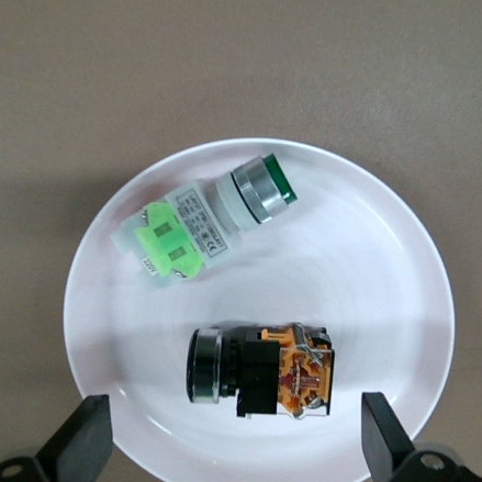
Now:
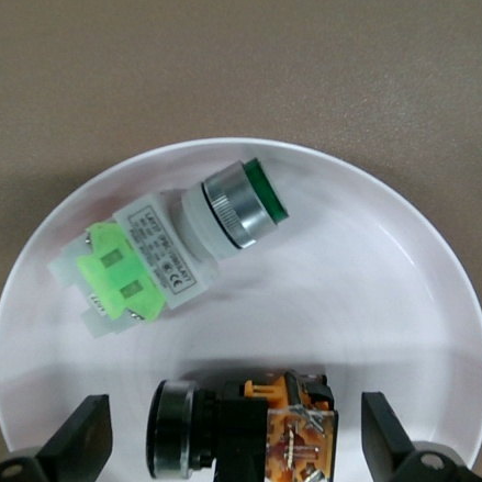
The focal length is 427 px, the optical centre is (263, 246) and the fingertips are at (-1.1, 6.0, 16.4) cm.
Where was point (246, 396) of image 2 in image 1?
[263, 339]
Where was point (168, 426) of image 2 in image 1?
[203, 361]
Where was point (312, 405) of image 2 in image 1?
[314, 347]
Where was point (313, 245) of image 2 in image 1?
[316, 223]
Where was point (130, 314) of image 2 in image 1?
[175, 273]
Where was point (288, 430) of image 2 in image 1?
[295, 365]
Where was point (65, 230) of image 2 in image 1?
[123, 209]
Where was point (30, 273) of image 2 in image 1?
[95, 244]
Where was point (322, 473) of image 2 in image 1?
[321, 399]
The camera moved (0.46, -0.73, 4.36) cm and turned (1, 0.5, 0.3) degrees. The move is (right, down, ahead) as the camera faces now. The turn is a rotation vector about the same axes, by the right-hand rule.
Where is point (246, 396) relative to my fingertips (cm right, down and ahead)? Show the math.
Same point in image 1: (263, 339)
Lens distortion: small
Corrected for the turn = (263, 339) rotated by (-1, -0.5, -0.3) degrees = (260, 347)
Disparity in y = 347 - 396 = -49 px
Pixels from centre = 347 - 246 = 101 px
Depth = (focal length * move down - pixels from centre * move ahead) / disparity = (427 * (-0.73) - 101 * 4.36) / (-49) = (-311.71 - 440.36) / (-49) = -752.07 / (-49) = 15.3 cm
Right of the camera = (x - centre x) * depth / focal length = (246 - 263) * 15.3 / 427 = -0.6 cm
Down from the camera = (y - centre y) * depth / focal length = (396 - 246) * 15.3 / 427 = 5.4 cm
Offset = (right, down, depth) - fingertips = (-0.6, 5.4, 15.3) - (-1.1, 6.0, 16.4) = (0.5, -0.6, -1.1) cm
Is that point where the fingertips would close? yes
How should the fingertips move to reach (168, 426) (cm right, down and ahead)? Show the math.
Same point in image 1: (203, 361)
Lens distortion: small
Corrected for the turn = (203, 361) rotated by (-1, -0.5, -0.3) degrees = (200, 370)
Disparity in y = 370 - 426 = -56 px
Pixels from centre = 370 - 246 = 124 px
Depth = (focal length * move down - pixels from centre * move ahead) / disparity = (427 * (-0.73) - 124 * 4.36) / (-56) = (-311.71 - 540.64) / (-56) = -852.35 / (-56) = 15.2 cm
Right of the camera = (x - centre x) * depth / focal length = (168 - 263) * 15.2 / 427 = -3.4 cm
Down from the camera = (y - centre y) * depth / focal length = (426 - 246) * 15.2 / 427 = 6.4 cm
Offset = (right, down, depth) - fingertips = (-3.4, 6.4, 15.2) - (-1.1, 6.0, 16.4) = (-2.3, 0.4, -1.2) cm
Is that point where the fingertips would close? maybe
